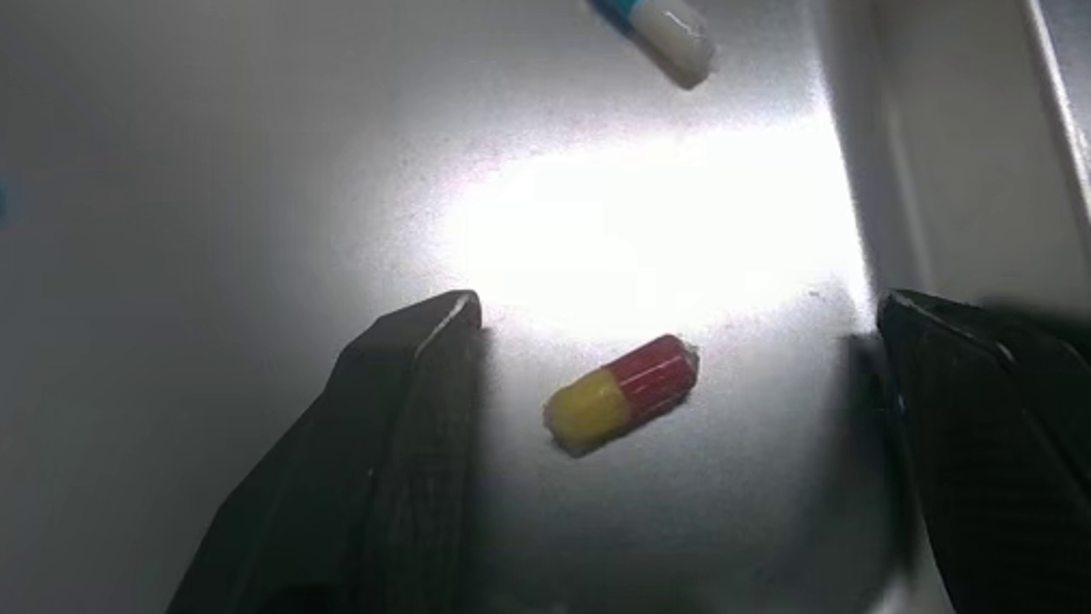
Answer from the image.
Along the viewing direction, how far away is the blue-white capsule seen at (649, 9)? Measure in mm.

117 mm, roughly.

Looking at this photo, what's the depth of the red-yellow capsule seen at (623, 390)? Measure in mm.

102 mm.

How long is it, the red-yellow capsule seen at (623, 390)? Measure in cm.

2.0 cm, roughly.

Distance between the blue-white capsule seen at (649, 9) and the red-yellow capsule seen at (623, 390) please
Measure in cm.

Around 5.2 cm, point to point.

